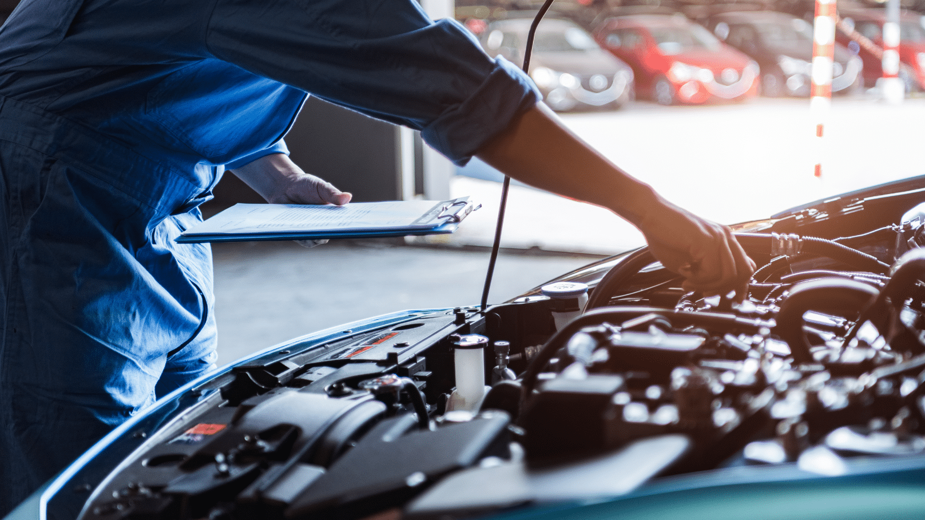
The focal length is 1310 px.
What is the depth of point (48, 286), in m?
1.28
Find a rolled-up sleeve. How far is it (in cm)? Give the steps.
Position in the image: (259, 154)
Opposite edges: (226, 167), (285, 145)
Size in pixels = √((285 - 226)² + (167 - 145)²) = 63 px
Real size ≈ 7.6 cm
Distance = focal length × real size / size in pixels = 1310 × 7.6 / 63 = 158.0 cm
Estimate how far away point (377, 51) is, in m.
1.11
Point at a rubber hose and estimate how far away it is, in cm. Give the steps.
Position in the image: (818, 249)
Opposite edges: (734, 235), (889, 266)
Size in pixels = √((889 - 734)² + (266 - 235)²) = 158 px
Real size ≈ 17.3 cm
Distance = focal length × real size / size in pixels = 1310 × 17.3 / 158 = 143.4 cm
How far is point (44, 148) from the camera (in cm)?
126.6
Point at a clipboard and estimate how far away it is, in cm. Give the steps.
Position in the image: (332, 221)
Opposite edges: (175, 240), (480, 205)
Size in pixels = √((480 - 175)² + (240 - 205)²) = 307 px
Real size ≈ 29.7 cm
Distance = focal length × real size / size in pixels = 1310 × 29.7 / 307 = 126.7 cm
